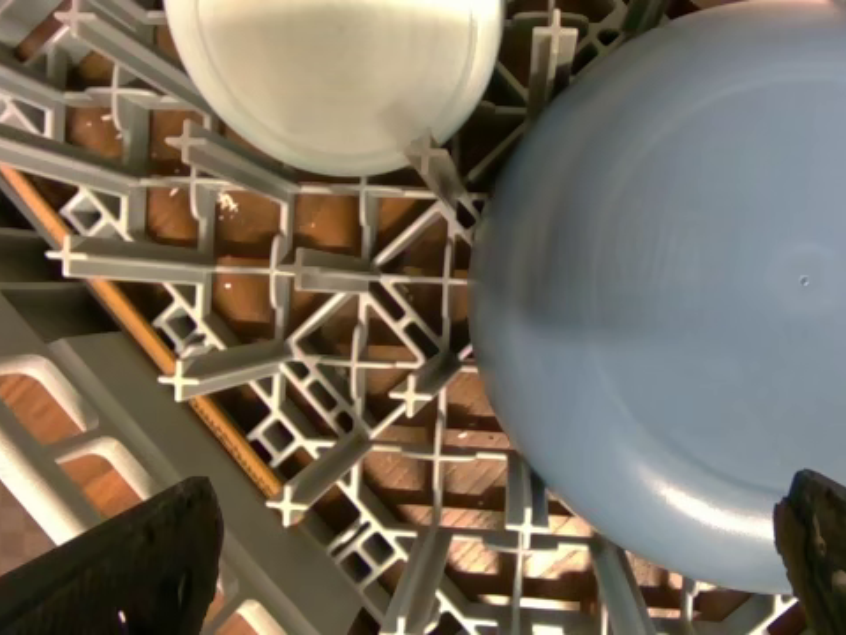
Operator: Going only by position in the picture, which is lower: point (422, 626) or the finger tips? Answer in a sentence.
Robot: Point (422, 626) is lower in the picture.
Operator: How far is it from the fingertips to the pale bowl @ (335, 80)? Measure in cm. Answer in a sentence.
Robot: Measured from the fingertips, the pale bowl @ (335, 80) is 14.3 centimetres away.
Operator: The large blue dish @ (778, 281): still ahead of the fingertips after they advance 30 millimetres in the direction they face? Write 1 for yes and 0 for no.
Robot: 1
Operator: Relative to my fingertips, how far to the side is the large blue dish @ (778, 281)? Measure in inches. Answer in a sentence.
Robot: Measured sideways from the fingers, the position of the large blue dish @ (778, 281) is 3.1 inches right.
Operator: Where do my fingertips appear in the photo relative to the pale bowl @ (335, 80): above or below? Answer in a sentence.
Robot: In the photo, the fingertips are below the pale bowl @ (335, 80).
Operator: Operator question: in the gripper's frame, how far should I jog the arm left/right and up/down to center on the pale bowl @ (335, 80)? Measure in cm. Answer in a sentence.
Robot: The alignment correction needed for the pale bowl @ (335, 80) in the tool frame is 4.8 centimetres left and 6.4 centimetres up.
